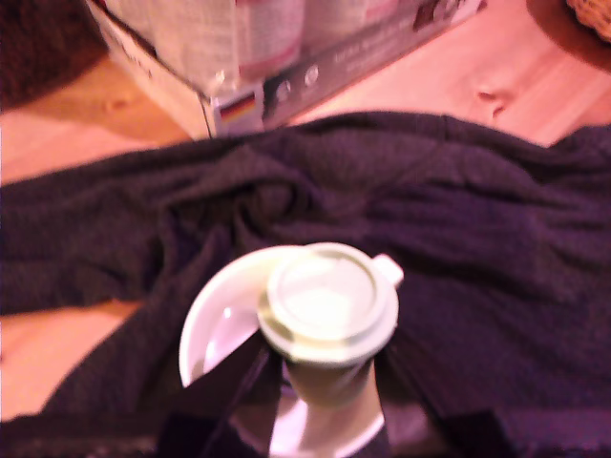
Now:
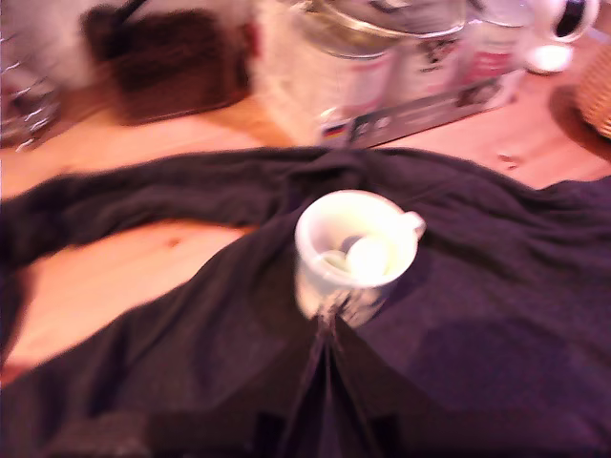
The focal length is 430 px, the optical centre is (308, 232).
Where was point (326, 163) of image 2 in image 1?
[226, 179]
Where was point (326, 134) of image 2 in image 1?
[223, 114]
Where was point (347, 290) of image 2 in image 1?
out of view
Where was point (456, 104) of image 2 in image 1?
[412, 27]
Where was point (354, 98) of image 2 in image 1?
[255, 50]
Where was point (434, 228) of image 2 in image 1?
[416, 242]
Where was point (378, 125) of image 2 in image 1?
[305, 83]
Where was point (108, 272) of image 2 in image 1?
out of view
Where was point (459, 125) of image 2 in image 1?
[419, 55]
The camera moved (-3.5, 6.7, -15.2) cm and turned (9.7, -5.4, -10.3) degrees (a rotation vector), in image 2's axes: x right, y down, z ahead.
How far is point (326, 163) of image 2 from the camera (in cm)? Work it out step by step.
Same point in image 1: (226, 179)
Lens distortion: small
Corrected for the turn = (226, 179) rotated by (-9.7, 5.4, 10.3) degrees = (272, 242)
Disparity in y = 242 - 163 = 79 px
Pixels from centre = 242 - 232 = 10 px
Depth = (focal length × move down - pixels from centre × move ahead) / disparity = (430 × 6.7 - 10 × (-15.2)) / 79 = (2881 - (-152)) / 79 = 3033 / 79 = 38.4 cm
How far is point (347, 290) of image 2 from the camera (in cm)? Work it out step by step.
Same point in image 1: out of view, so can't triangulate
Estimated depth ≈ 28.9 cm
